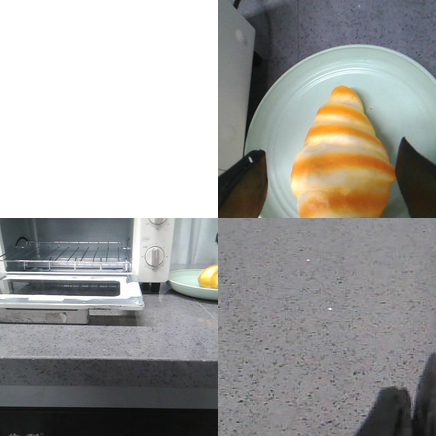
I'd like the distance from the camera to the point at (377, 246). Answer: Approximately 0.629 metres.
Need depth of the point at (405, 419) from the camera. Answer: That's 0.110 metres.
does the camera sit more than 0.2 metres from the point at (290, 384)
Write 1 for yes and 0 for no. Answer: 1
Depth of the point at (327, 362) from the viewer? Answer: I'd estimate 0.449 metres.
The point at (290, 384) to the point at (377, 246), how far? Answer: The distance is about 0.260 metres.
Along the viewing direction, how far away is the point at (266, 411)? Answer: The camera is 0.401 metres from the point at (266, 411).
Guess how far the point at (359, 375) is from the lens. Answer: 0.434 metres or so.
